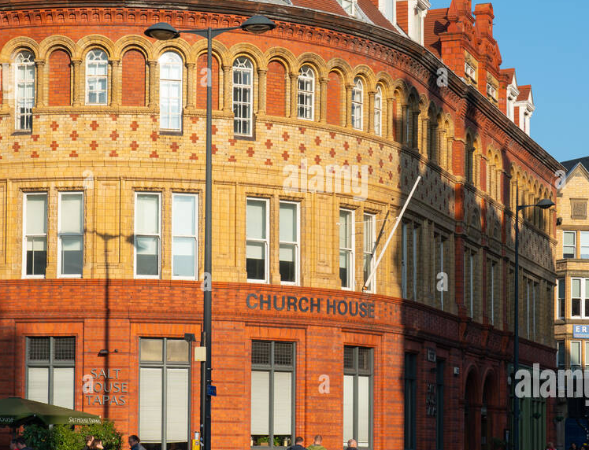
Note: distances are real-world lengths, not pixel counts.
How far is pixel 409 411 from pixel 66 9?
1651 centimetres

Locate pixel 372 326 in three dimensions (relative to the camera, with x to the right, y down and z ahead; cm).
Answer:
(233, 306, 4104)

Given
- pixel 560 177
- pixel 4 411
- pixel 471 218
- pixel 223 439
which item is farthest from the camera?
pixel 560 177

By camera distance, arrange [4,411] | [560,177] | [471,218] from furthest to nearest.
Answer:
1. [560,177]
2. [471,218]
3. [4,411]

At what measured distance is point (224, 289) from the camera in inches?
1495

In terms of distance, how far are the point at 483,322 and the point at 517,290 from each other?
2.31m

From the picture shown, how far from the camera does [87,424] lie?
3481cm

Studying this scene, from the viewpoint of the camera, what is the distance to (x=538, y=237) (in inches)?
2492

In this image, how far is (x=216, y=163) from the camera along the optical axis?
38.4 meters

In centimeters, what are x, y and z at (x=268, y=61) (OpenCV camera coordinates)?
(-74, -472, 3944)

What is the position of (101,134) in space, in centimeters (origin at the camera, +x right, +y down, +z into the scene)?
(-533, -249, 3783)

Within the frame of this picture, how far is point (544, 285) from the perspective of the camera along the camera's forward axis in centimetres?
6421

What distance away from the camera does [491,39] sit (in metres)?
55.9

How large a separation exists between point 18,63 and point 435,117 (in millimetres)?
14876

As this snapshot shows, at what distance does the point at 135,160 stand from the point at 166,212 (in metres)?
1.67

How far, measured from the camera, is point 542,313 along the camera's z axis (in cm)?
6363

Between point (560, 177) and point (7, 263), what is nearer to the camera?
point (7, 263)

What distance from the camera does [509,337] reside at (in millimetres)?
55876

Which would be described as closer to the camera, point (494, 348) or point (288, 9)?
point (288, 9)

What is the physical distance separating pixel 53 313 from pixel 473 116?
65.5ft

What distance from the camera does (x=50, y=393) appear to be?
37.2m

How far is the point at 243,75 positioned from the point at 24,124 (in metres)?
6.35

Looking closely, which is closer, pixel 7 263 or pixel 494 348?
pixel 7 263
